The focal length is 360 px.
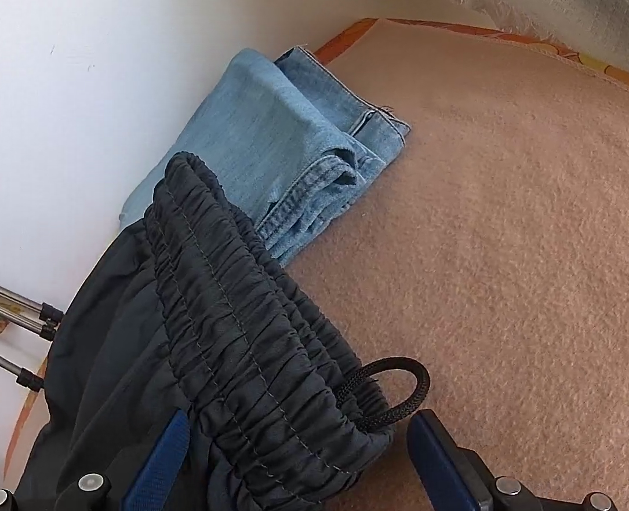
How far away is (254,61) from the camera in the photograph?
0.28m

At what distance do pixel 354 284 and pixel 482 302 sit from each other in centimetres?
5.8

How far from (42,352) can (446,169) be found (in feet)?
2.17

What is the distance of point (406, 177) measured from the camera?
0.577 feet

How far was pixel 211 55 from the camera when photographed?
1.198ft

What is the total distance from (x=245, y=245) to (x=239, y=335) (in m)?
0.04

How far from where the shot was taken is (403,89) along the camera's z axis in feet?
0.74

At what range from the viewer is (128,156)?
0.39m

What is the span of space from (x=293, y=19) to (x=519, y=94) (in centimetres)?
32.2

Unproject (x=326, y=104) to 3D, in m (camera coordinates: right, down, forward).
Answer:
(0.009, -0.104, 0.232)

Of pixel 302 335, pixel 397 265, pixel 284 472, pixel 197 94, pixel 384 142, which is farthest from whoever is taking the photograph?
pixel 197 94

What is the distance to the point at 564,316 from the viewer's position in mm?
100

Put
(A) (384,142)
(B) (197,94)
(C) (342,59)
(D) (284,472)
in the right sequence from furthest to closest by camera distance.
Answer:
(B) (197,94)
(C) (342,59)
(A) (384,142)
(D) (284,472)

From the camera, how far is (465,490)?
0.209ft

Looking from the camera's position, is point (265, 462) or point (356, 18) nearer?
point (265, 462)

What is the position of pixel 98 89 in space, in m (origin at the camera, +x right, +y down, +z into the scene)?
(-0.241, -0.206, 0.330)

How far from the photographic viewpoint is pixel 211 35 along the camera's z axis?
350 millimetres

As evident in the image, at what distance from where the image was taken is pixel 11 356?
453 mm

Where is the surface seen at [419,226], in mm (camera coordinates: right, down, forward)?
(46, -14, 155)

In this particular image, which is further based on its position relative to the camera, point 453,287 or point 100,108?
point 100,108

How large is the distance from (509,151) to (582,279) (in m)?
0.07

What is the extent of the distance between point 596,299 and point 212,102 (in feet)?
1.08

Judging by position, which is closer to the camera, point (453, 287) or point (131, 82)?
point (453, 287)
